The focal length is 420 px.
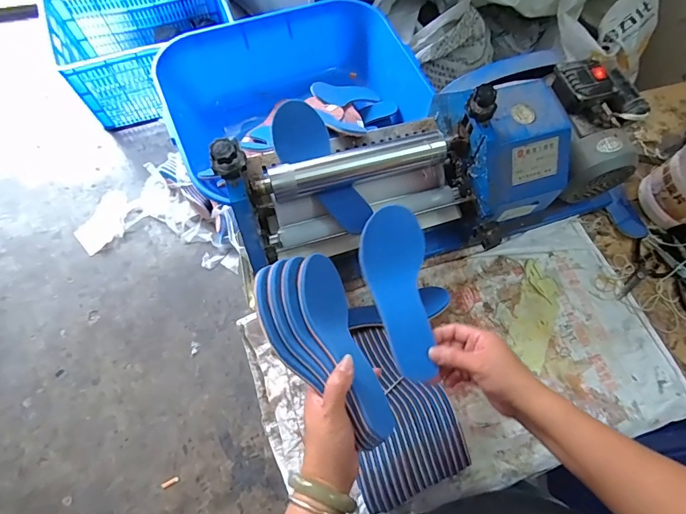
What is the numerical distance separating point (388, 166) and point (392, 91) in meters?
0.58

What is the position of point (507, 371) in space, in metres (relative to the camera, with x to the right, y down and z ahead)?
(0.177, 0.122, 0.440)

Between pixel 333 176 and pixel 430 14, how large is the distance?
1.22 metres

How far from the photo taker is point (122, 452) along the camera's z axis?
4.232ft

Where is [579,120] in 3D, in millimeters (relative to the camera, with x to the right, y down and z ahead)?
(390, -225, 647)

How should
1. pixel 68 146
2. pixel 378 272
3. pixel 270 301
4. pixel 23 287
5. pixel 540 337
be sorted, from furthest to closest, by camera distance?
1. pixel 68 146
2. pixel 23 287
3. pixel 540 337
4. pixel 378 272
5. pixel 270 301

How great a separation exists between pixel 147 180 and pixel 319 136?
1174 millimetres

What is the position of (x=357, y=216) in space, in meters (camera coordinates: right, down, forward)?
(0.023, -0.061, 0.615)

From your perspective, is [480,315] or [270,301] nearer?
[270,301]

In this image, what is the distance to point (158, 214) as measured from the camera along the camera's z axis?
61.23 inches

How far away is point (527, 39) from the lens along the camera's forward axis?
5.006 feet

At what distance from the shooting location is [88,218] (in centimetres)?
154.9

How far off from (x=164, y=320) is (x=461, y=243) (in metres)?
1.06

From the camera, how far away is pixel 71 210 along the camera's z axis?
156.7cm

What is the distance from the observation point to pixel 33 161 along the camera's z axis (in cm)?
166.1

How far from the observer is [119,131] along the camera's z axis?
168.1 cm

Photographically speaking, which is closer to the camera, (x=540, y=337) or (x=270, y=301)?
(x=270, y=301)

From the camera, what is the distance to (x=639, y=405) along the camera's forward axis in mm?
648

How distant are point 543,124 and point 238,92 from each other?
2.793ft

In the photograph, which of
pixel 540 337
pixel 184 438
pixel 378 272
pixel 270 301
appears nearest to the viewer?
pixel 270 301

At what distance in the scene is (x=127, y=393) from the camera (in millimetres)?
1351

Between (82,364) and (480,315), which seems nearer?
(480,315)

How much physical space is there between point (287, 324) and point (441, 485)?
0.36 metres
